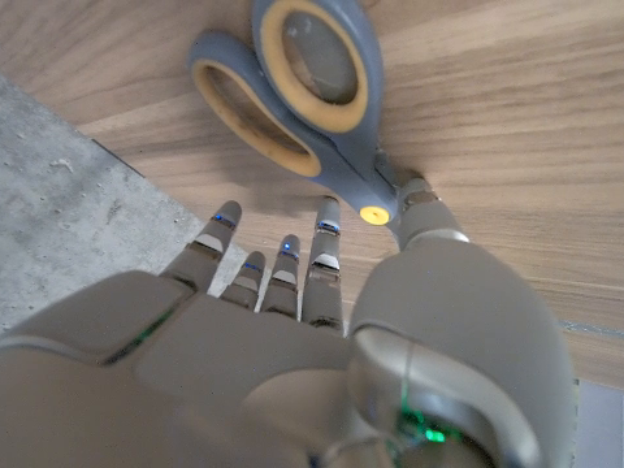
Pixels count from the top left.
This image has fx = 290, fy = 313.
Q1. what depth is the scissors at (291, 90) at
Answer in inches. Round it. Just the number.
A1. 4

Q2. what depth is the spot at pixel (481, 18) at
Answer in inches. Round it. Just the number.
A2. 3

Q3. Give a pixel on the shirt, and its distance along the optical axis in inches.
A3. Not in view

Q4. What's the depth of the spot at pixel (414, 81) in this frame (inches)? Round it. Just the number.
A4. 4

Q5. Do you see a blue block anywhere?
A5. No

